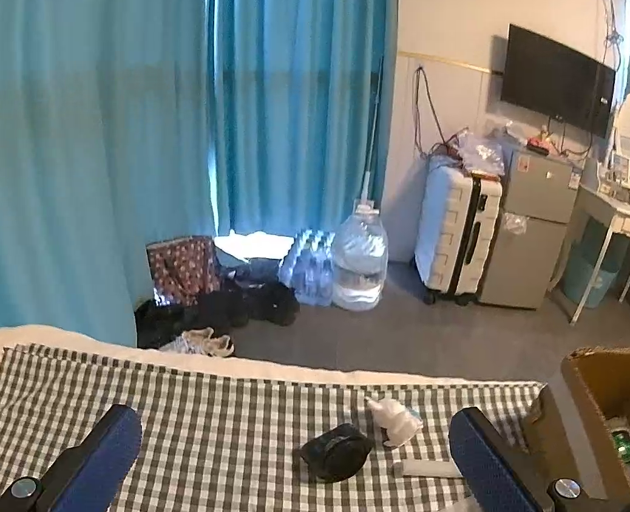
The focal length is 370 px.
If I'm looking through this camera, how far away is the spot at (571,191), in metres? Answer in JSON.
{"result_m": 1.45}
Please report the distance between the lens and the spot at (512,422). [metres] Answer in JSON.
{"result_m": 0.43}
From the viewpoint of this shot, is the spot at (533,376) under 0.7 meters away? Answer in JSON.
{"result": false}
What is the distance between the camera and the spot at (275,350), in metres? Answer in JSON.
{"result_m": 1.39}
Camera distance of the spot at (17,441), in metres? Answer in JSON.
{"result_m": 0.33}
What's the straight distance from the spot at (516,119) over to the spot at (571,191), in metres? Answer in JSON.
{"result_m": 0.49}
